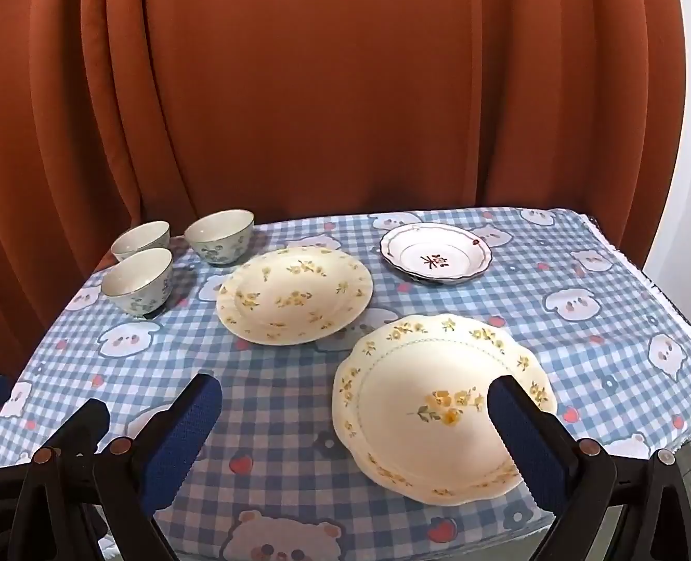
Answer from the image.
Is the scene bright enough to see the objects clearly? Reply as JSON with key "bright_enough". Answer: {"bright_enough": true}
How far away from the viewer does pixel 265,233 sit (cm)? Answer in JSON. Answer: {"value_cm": 62.9}
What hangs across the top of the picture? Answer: A rust-orange curtain
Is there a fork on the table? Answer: No, there is no fork on the table.
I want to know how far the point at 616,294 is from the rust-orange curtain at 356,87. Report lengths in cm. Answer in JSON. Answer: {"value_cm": 59.3}
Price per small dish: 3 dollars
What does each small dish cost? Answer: 3 dollars
